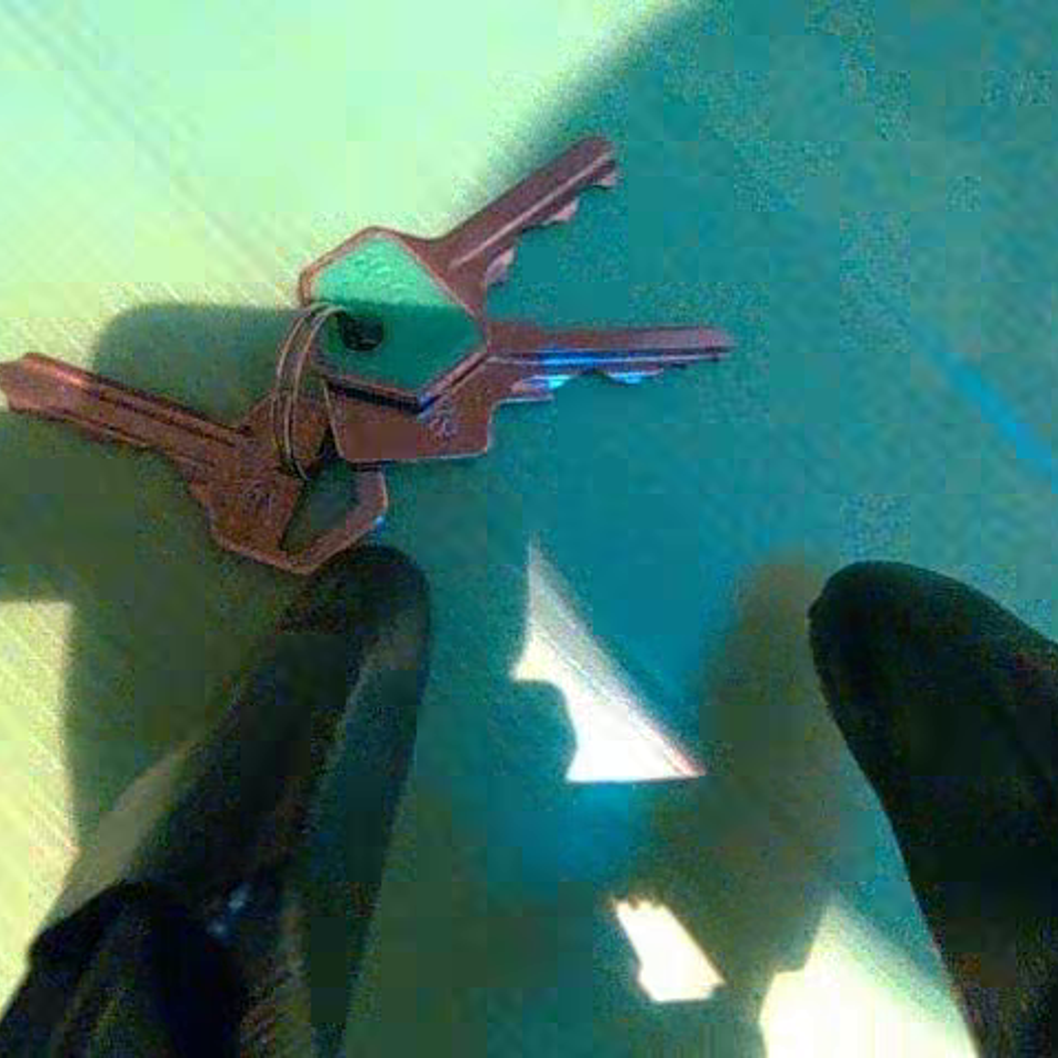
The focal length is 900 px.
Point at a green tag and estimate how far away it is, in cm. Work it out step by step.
Pixel: (378, 281)
Edge pixels: (327, 265), (435, 378)
Size in the image = √((435 − 327)² + (378 − 265)²) = 156 px
Actual size ≈ 2.1 cm
Depth = focal length × actual size / size in the image = 900 × 2.1 / 156 = 12.1 cm
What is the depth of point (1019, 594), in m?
0.120
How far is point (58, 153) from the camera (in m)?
0.119
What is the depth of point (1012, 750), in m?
0.069
